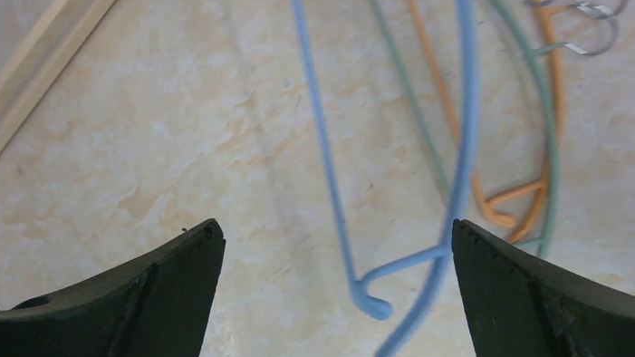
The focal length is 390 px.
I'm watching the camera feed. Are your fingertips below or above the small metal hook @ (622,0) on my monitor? below
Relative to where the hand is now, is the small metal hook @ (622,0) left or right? right
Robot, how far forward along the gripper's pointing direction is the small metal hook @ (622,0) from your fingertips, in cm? around 28.5cm
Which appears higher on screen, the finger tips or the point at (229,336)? the finger tips
